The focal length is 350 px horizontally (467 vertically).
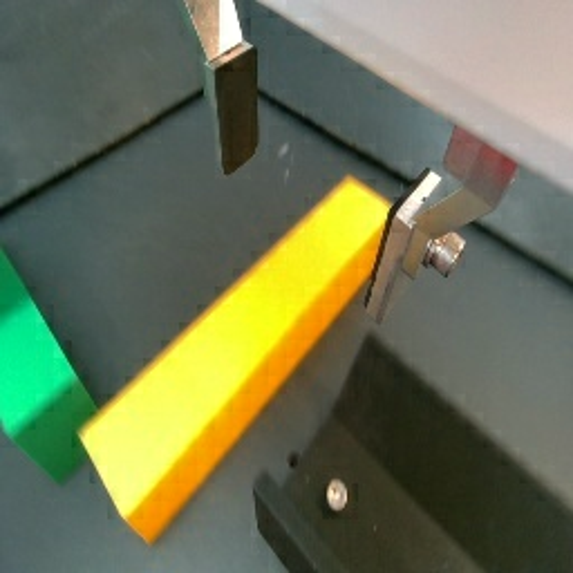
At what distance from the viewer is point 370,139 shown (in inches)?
12.60

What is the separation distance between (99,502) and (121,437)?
0.143 ft

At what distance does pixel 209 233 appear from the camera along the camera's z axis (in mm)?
273

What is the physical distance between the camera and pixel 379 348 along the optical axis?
178 millimetres

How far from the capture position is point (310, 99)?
34.6 cm

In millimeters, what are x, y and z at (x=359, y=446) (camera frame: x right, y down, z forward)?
(42, 62, 183)

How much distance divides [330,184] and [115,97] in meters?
0.21

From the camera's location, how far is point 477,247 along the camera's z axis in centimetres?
26.9

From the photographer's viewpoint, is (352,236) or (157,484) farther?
(352,236)

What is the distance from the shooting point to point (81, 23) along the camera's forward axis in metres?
0.31

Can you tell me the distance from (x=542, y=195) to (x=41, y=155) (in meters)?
0.40

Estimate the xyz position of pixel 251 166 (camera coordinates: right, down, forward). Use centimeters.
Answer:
(-2.5, -8.3, 31.8)

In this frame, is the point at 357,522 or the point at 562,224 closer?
the point at 357,522

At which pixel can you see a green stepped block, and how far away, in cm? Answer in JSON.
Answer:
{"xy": [32, 359], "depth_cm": 16.3}

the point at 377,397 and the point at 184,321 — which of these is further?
the point at 184,321

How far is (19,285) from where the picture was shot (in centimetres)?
17.5

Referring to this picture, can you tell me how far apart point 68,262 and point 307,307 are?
184 mm

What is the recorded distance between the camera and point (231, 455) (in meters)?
0.19
